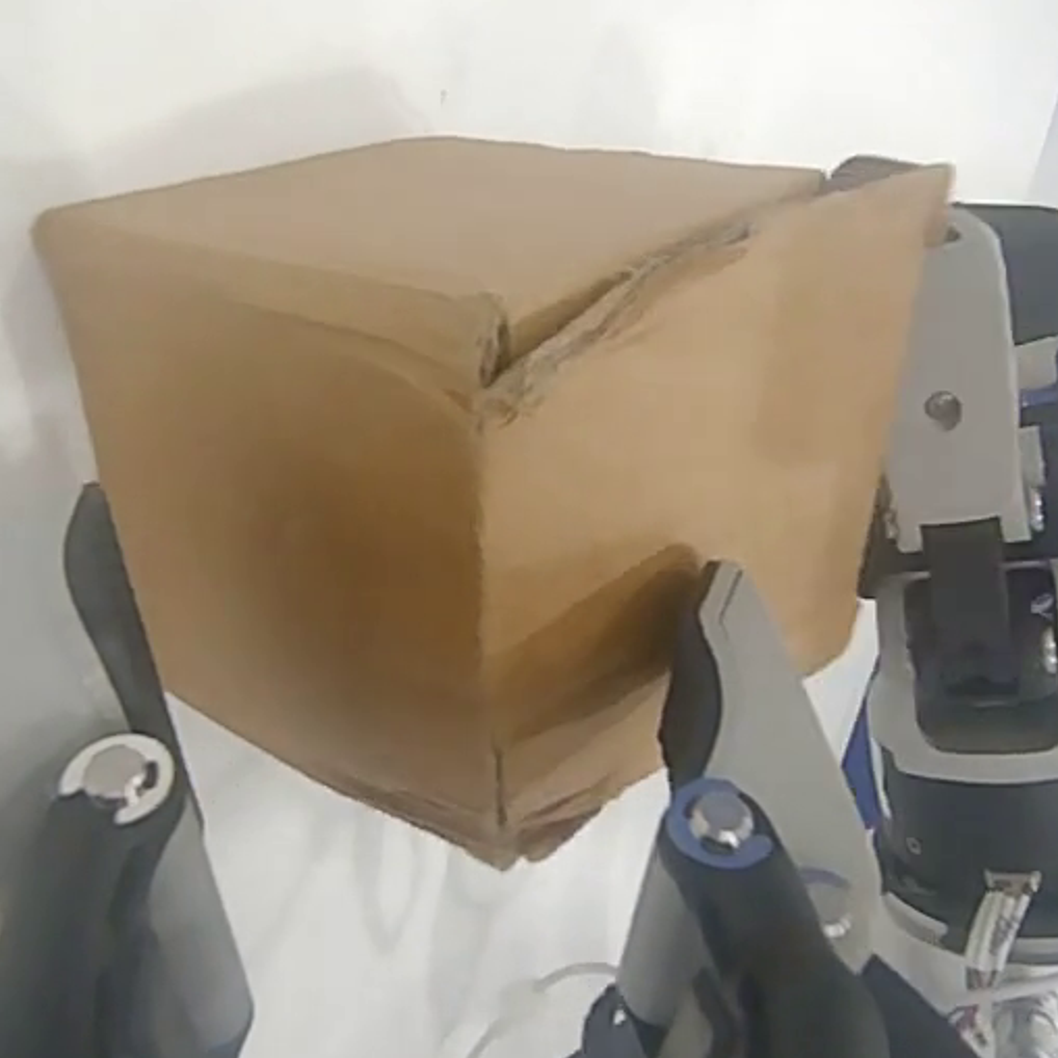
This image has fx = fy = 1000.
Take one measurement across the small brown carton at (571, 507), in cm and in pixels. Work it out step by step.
Actual span ≈ 12.0 cm
Opposite edges: (100, 480), (868, 525)
Span in the image = √((868 - 100)² + (525 - 480)²) = 769 px
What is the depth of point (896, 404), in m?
0.15
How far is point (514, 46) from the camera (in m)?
0.20
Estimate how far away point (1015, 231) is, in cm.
23.6
